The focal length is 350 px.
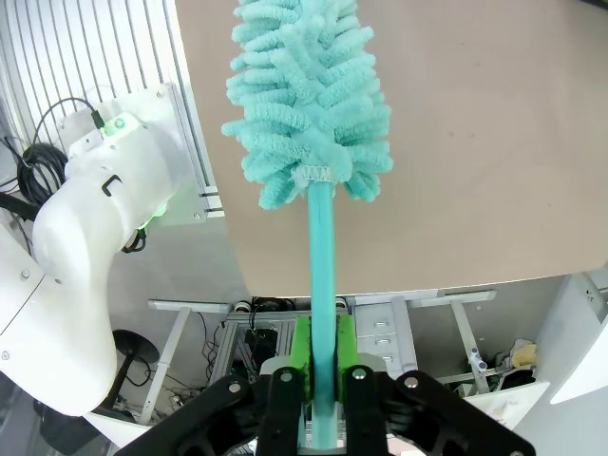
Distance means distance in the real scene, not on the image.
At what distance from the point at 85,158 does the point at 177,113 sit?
0.137 meters

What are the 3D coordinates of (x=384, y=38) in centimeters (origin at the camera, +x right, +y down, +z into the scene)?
(8.2, -18.6, 27.9)

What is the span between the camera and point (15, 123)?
0.437m

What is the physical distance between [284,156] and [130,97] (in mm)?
404

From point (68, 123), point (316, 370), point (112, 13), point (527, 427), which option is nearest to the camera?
point (316, 370)

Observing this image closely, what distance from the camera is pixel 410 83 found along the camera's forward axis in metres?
0.300

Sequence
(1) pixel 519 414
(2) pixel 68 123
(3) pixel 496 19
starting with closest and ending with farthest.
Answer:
(3) pixel 496 19
(2) pixel 68 123
(1) pixel 519 414

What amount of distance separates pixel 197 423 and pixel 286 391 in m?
0.028

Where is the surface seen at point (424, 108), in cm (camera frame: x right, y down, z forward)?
(12.7, -12.9, 31.3)

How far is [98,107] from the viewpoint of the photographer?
0.427 m

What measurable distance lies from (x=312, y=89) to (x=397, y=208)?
28.5 cm

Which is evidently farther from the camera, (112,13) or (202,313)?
(202,313)

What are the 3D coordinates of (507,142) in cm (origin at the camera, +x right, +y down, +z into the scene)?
(22.5, -10.2, 31.3)

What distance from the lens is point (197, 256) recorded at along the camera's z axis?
1370 millimetres

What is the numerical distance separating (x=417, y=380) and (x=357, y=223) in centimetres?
31.6

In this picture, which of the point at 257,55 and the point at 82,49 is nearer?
the point at 257,55

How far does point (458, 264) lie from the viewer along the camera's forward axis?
1.370 ft

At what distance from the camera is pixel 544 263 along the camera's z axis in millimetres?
388

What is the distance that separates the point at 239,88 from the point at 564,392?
148.6cm

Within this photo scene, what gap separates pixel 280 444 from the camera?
0.251 feet

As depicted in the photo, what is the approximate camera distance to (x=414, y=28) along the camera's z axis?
268 millimetres

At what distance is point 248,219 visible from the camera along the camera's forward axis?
0.424 metres

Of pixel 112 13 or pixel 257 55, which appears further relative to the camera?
pixel 112 13
